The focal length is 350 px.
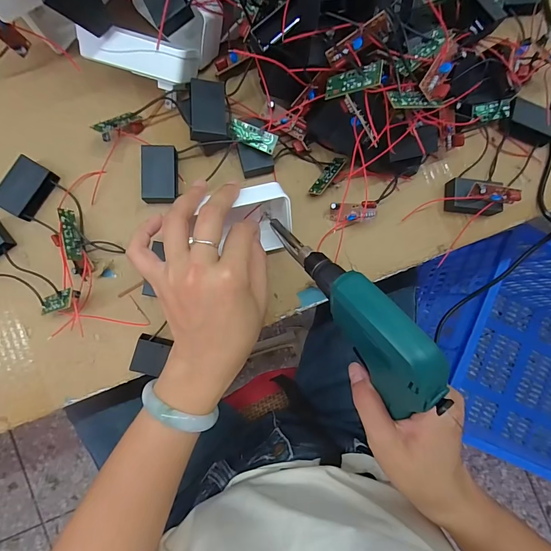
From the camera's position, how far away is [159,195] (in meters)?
0.307

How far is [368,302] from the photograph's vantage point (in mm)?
220

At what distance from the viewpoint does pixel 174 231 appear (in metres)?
0.242

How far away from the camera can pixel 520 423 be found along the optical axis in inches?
42.94

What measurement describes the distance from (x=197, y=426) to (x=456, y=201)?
29.9 cm

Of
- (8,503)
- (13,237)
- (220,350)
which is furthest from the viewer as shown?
(8,503)

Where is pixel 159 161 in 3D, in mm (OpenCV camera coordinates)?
(-101, -99, 303)

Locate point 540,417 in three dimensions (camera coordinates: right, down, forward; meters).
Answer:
(0.836, 0.447, 1.093)

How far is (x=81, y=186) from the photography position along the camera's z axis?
1.025 feet

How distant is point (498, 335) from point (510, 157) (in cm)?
94.9

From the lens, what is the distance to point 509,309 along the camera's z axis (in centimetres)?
112.1

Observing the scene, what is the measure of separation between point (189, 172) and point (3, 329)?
0.211m

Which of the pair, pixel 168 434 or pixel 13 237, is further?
pixel 13 237

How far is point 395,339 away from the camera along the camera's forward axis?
208 millimetres

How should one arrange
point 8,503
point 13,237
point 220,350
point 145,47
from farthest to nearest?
point 8,503 → point 13,237 → point 145,47 → point 220,350

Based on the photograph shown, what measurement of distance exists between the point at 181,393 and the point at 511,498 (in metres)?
1.284

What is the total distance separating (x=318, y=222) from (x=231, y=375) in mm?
162

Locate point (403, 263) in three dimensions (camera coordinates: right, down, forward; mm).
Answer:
(123, -11, 332)

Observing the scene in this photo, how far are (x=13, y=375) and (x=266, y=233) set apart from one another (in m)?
0.249

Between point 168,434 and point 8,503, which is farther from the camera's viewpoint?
point 8,503

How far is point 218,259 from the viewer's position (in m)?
0.240

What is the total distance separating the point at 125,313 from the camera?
1.004ft

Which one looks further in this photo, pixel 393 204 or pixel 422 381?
pixel 393 204
